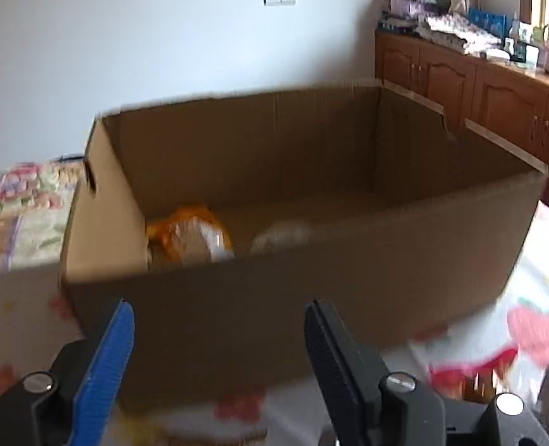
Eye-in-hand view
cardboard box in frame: Yes.
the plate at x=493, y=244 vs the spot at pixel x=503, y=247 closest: Not visible.
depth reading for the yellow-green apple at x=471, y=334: No yellow-green apple visible.
